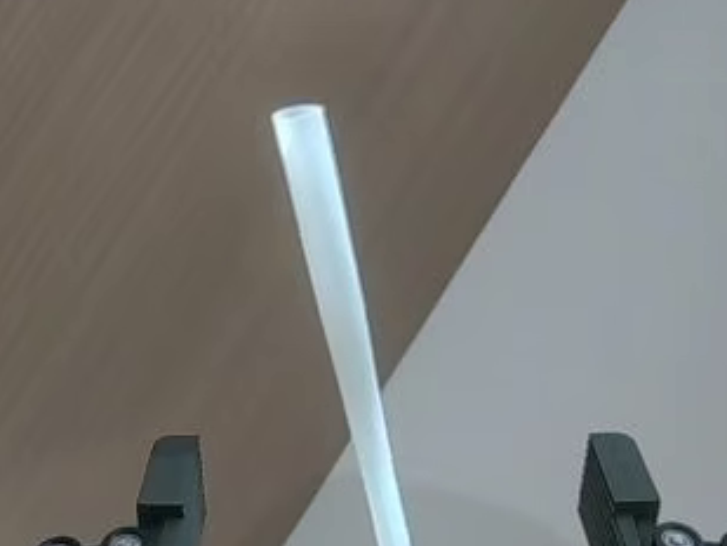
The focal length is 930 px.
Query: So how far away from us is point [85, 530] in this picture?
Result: 0.52 meters.
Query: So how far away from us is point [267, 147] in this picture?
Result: 0.46 meters.
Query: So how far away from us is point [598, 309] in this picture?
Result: 0.76 meters.
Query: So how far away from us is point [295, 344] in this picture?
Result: 0.62 meters.
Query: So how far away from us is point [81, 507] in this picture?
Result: 0.50 meters.
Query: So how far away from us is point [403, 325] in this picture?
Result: 0.77 meters.
